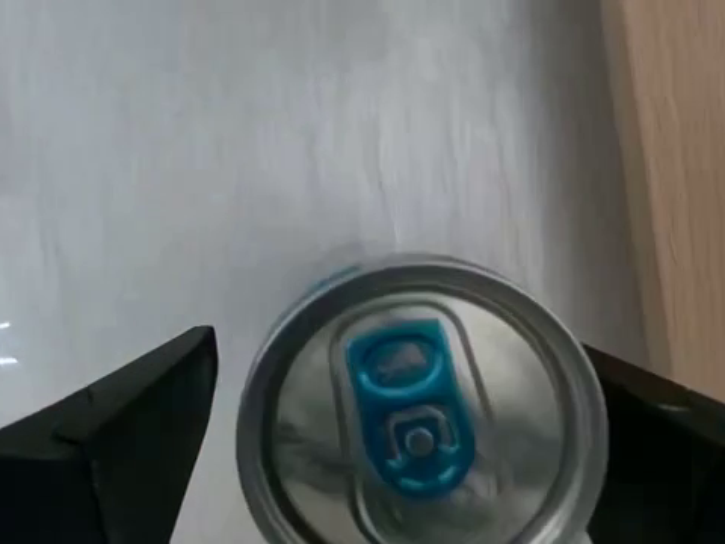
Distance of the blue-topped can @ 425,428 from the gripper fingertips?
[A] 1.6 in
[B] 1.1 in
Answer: A
